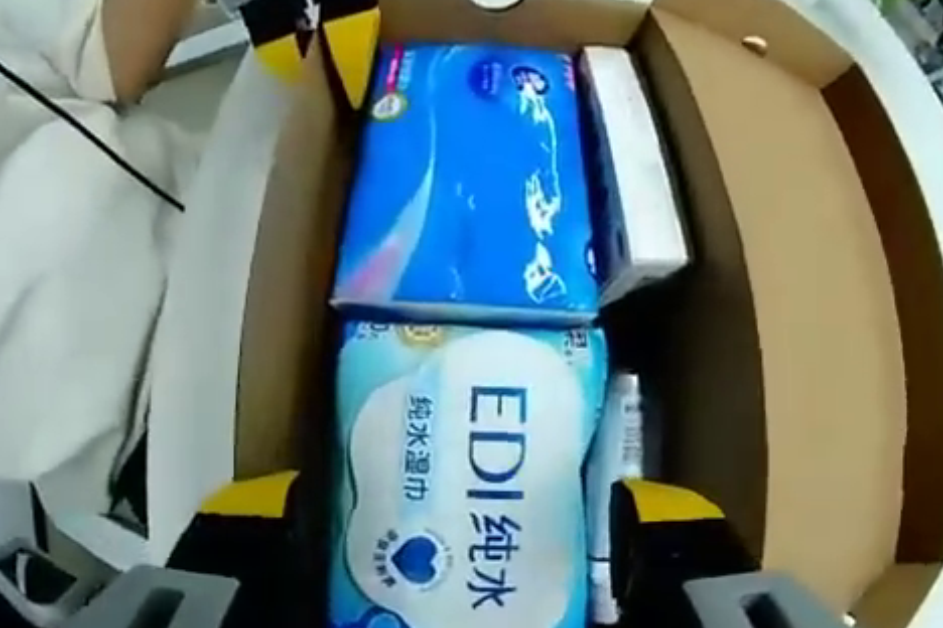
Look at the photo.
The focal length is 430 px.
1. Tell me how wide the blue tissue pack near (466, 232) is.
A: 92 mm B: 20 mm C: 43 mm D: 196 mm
A: 92 mm
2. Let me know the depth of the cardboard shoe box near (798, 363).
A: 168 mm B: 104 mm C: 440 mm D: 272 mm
B: 104 mm
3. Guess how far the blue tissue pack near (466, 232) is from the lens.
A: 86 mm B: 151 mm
B: 151 mm
